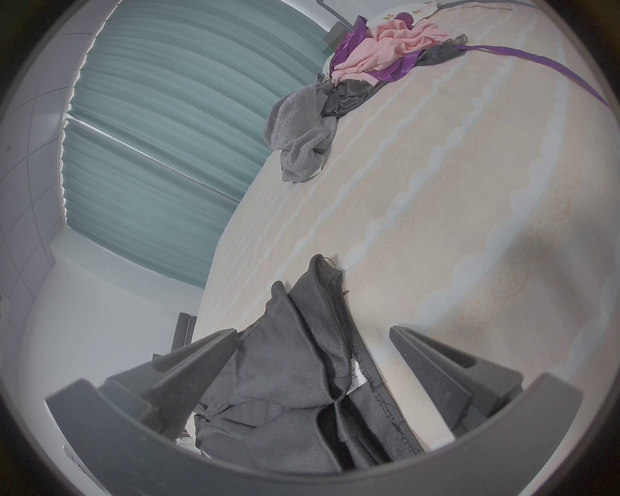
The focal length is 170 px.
(1) Please report the distance between the lens and the spot at pixel (401, 301). I need it in inches. A rough figure will do.
Solution: 4
(2) Depth of the spot at pixel (363, 297) minus depth of the spot at pixel (212, 350), in inches? A rough figure will do.
Solution: 2
(3) I need to know: is the spot at pixel (395, 373) nearer the camera than the spot at pixel (412, 151) is?
Solution: yes
(4) depth of the spot at pixel (389, 320)
I need it in inches. A rough figure will do.
Solution: 4
(5) Give an estimate of the distance between the spot at pixel (395, 373) and the spot at pixel (412, 151). I need it in inches. A rough figure will do.
Solution: 7
(6) Please give distance of the spot at pixel (397, 369) from the spot at pixel (363, 297). I need it in inches. A rough figure will do.
Solution: 2
